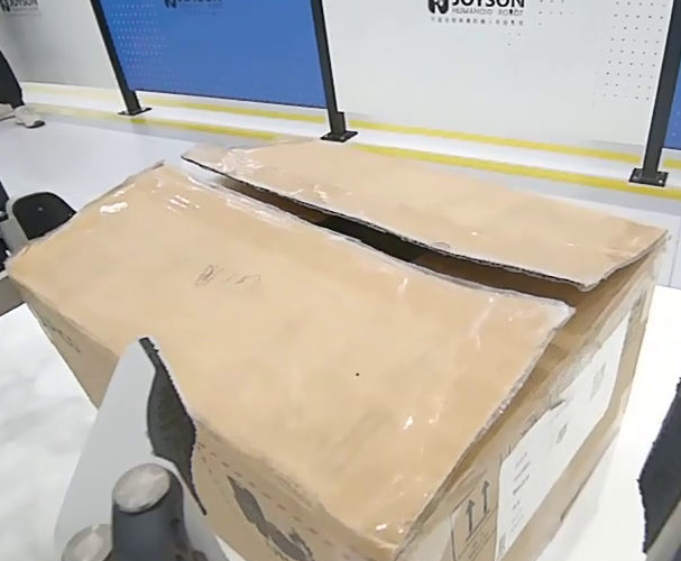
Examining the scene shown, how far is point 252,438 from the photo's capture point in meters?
0.213

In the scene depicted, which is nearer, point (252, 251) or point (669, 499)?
point (669, 499)

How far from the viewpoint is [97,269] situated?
320mm

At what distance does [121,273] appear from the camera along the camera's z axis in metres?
0.313

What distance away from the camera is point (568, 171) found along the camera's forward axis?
2088mm

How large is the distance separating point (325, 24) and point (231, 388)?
8.332 ft

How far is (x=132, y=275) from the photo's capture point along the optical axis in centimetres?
30.9

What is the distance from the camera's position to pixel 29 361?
0.566 metres

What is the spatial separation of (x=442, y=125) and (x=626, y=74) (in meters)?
0.846

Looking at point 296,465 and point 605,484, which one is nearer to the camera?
point 296,465

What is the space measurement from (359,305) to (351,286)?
0.045ft

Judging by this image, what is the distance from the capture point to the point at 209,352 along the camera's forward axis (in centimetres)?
25.2

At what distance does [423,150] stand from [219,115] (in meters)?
1.291

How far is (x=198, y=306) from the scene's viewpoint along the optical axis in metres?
0.277

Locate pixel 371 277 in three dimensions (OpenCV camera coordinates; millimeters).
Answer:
(15, 0, 262)

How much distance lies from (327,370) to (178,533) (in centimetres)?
14.7

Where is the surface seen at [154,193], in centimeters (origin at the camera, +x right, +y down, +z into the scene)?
(-11.4, -5.3, 36.9)

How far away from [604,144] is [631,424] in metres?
2.067

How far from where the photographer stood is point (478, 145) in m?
2.375

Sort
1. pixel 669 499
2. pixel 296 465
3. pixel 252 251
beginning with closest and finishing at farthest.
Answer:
pixel 669 499, pixel 296 465, pixel 252 251

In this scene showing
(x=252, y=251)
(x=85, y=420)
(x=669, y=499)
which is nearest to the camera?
(x=669, y=499)

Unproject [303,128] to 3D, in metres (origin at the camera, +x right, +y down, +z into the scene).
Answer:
(-0.181, -0.739, 2.774)
